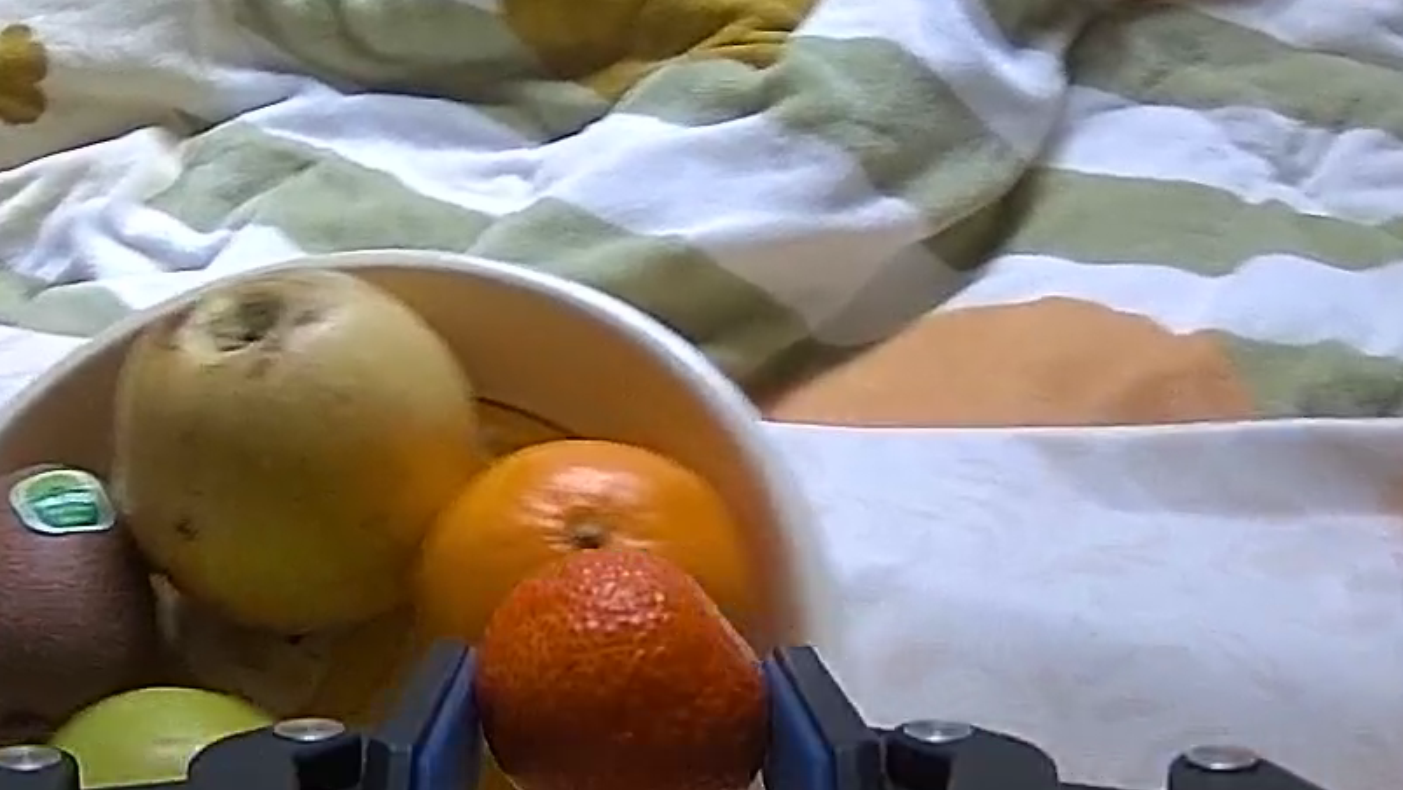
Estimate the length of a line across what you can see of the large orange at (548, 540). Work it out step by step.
Physical span ≈ 5.5 cm
Endpoints: (423, 544), (739, 534)
Span in pixels = √((739 - 423)² + (544 - 534)²) = 316 px
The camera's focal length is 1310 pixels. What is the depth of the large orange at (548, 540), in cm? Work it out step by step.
Depth = focal length × physical span / span in pixels = 1310 × 5.5 / 316 = 22.8 cm
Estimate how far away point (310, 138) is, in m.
0.646
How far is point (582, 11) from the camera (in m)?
0.626
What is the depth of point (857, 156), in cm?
50.2
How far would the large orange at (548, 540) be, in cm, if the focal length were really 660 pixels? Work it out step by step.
Depth = focal length × physical span / span in pixels = 660 × 5.5 / 316 = 11.5 cm
